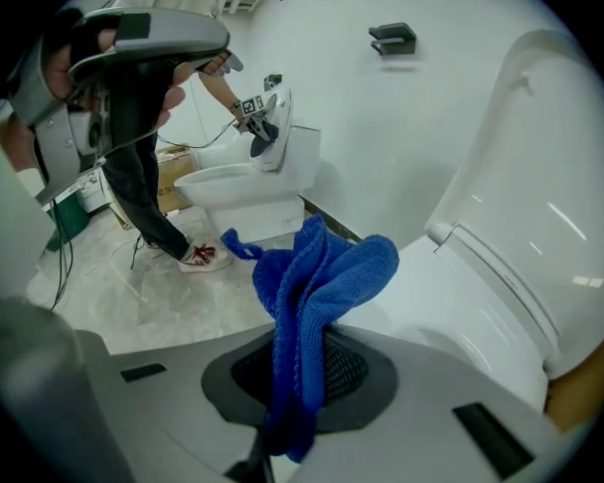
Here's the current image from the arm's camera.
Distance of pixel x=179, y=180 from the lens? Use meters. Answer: 0.598
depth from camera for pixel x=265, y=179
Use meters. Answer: 0.720
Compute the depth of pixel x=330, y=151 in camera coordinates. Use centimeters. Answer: 84.8
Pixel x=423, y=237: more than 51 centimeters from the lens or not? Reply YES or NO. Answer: NO.
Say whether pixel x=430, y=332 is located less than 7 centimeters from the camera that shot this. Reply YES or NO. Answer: NO.
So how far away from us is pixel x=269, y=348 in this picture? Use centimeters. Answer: 7.4
